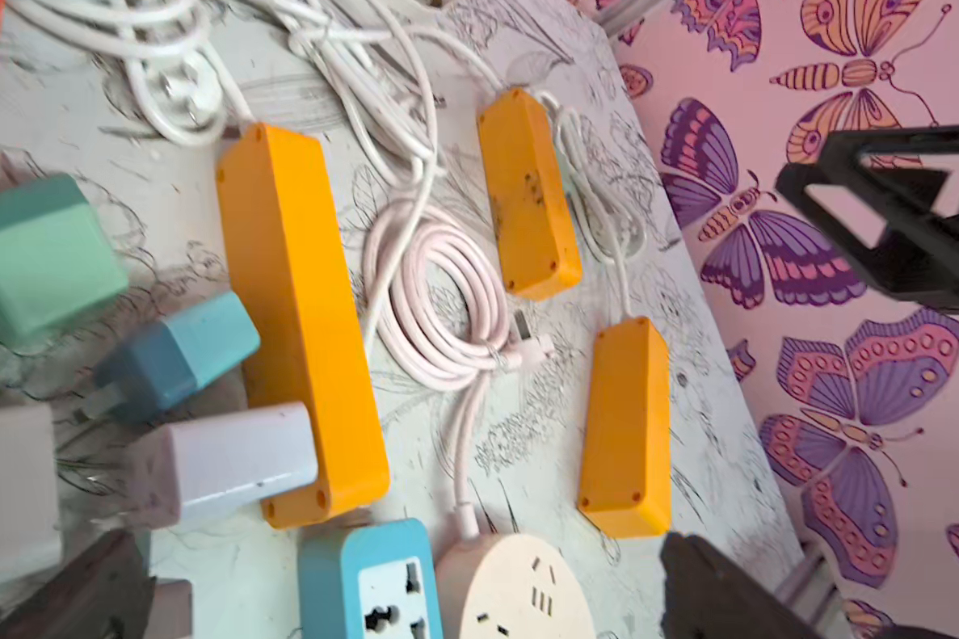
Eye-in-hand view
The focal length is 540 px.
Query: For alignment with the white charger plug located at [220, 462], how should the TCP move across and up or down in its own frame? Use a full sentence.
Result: To center the white charger plug located at [220, 462] on the tool axis, the gripper moves 5.9 cm left and 4.4 cm down.
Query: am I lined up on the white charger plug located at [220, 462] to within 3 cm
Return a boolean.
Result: False
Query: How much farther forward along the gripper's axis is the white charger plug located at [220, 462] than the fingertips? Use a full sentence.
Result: Ignoring sideways offset, the white charger plug located at [220, 462] is ahead of the fingertips along the approach axis by 6.3 cm.
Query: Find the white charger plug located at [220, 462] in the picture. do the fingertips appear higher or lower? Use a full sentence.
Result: The fingertips are lower in the picture.
